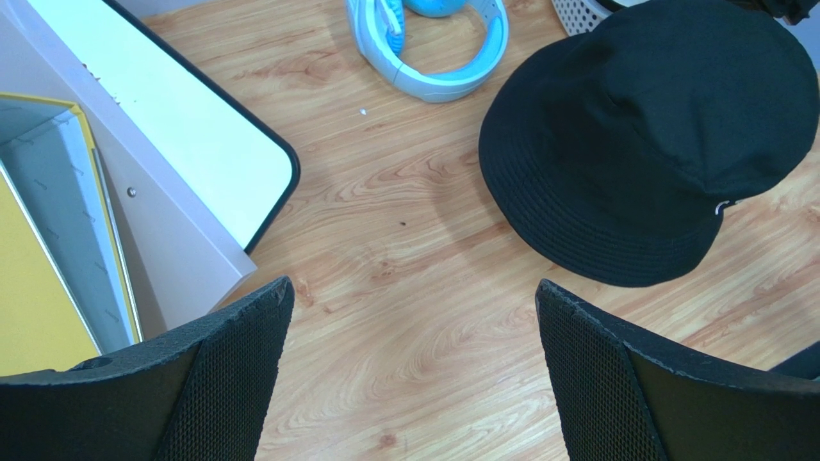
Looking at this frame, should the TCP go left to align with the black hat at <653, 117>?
No.
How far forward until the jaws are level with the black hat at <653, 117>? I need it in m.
Approx. 0.147 metres.
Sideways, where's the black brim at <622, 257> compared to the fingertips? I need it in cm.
About 18.0 centimetres to the right, I think.
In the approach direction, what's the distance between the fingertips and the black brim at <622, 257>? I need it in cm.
Close to 13.8 centimetres.
